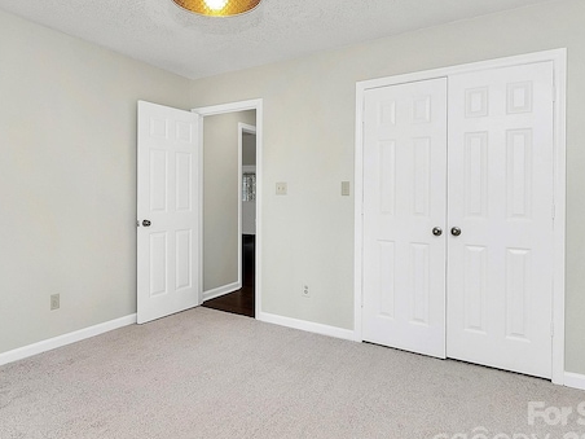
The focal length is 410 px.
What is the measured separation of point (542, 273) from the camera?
2.87 meters

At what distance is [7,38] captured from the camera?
2.62 metres

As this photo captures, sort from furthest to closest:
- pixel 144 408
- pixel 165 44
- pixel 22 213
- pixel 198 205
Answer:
1. pixel 198 205
2. pixel 165 44
3. pixel 22 213
4. pixel 144 408

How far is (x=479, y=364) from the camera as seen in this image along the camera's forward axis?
309 cm

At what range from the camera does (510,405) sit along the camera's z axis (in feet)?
8.34

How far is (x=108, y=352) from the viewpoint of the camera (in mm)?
3009

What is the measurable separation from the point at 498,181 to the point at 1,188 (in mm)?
3427

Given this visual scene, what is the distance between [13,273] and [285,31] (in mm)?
2696

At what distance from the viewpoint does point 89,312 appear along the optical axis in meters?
3.34

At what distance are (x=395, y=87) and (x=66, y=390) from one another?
3.14 m

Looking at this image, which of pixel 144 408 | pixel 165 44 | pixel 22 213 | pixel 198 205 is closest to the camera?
pixel 144 408

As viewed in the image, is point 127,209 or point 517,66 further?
point 127,209

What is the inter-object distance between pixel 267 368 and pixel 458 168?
6.42 feet

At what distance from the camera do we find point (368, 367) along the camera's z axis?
3.00 meters

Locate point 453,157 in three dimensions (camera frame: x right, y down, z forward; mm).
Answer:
(1141, -453, 3073)

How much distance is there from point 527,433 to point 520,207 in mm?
1357

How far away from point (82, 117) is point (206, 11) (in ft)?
6.14

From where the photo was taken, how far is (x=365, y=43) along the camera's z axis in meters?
3.40

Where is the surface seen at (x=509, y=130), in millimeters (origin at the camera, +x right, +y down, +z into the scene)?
(1434, -605, 2899)

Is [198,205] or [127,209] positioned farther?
[198,205]

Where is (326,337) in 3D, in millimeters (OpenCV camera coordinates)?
(276, 999, 3598)

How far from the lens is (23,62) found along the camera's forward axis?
2741mm
